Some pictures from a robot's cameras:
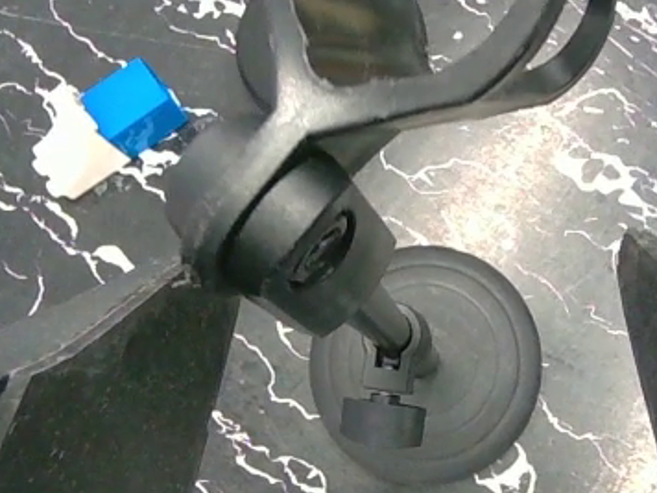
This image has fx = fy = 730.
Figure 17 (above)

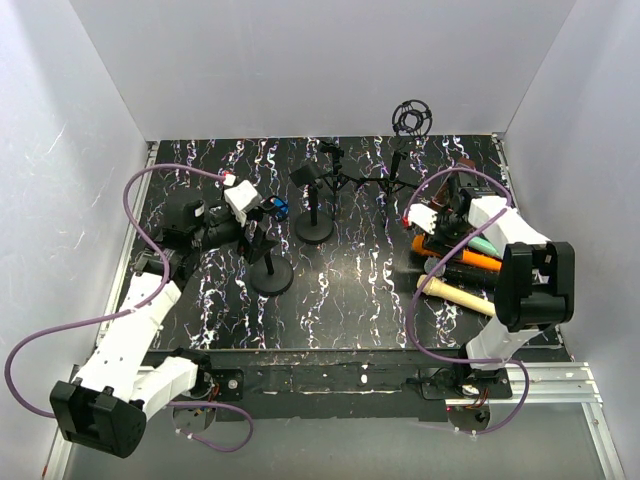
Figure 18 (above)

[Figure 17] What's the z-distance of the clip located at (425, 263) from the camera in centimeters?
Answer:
38.1 cm
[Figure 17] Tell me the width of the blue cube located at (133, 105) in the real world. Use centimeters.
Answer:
4.2 cm
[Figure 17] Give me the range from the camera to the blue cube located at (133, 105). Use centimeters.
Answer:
38.2 cm
